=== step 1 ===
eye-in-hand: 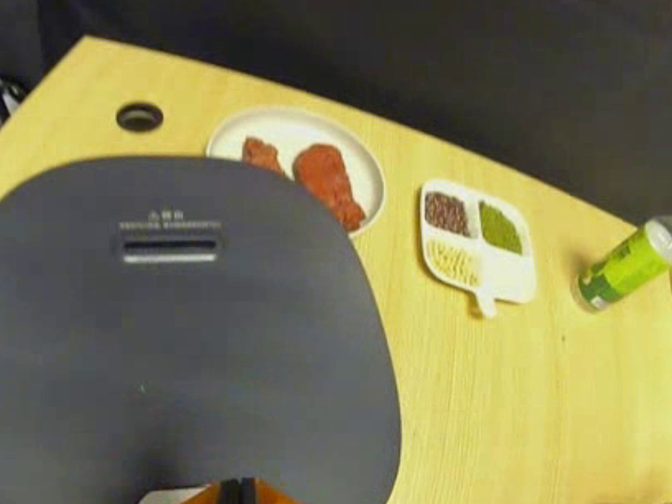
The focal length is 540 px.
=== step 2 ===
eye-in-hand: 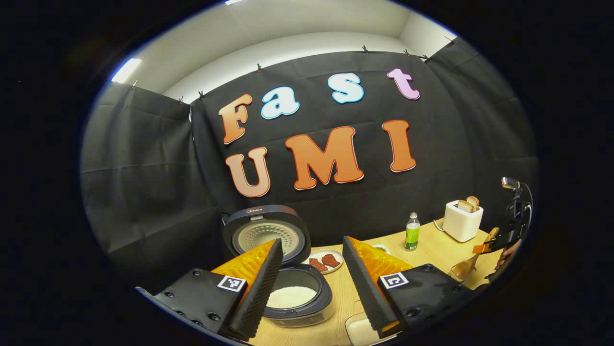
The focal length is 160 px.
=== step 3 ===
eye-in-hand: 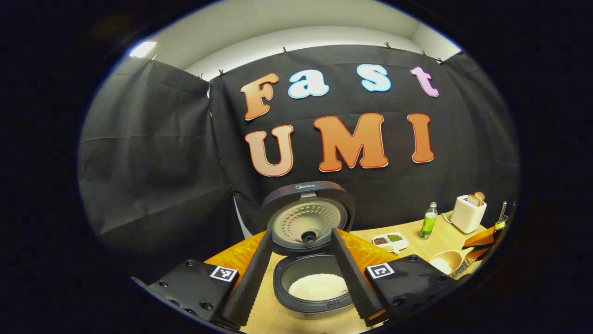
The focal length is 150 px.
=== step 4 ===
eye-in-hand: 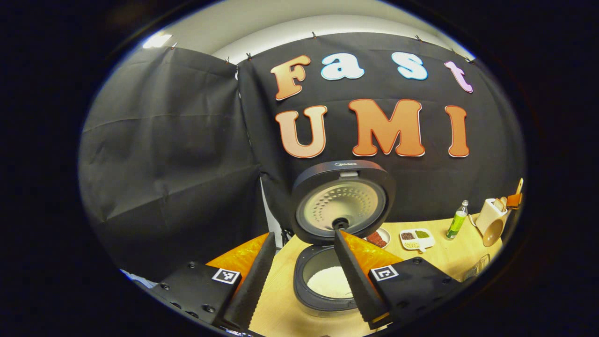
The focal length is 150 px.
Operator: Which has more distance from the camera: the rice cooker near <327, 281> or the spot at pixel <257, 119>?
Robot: The spot at pixel <257, 119>.
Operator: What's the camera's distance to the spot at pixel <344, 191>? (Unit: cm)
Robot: Approximately 30.3 centimetres.
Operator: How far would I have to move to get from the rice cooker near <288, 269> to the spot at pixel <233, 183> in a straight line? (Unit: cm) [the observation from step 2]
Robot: Approximately 79.6 centimetres.
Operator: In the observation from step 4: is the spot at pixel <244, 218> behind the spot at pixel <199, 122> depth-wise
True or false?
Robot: True.
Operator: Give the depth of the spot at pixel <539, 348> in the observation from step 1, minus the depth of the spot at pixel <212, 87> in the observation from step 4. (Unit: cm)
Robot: -13.7 centimetres.
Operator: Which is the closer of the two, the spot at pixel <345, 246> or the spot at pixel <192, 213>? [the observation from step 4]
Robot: The spot at pixel <345, 246>.
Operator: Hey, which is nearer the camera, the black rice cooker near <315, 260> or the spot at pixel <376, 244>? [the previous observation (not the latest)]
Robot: The black rice cooker near <315, 260>.
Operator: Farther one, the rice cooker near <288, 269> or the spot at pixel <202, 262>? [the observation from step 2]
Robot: The spot at pixel <202, 262>.
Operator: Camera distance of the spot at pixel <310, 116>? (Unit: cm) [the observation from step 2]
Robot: Approximately 78.1 centimetres.
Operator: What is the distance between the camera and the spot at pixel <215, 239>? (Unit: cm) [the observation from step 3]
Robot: Approximately 75.1 centimetres.
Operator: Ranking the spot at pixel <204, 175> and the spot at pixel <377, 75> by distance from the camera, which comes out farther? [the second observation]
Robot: The spot at pixel <204, 175>.
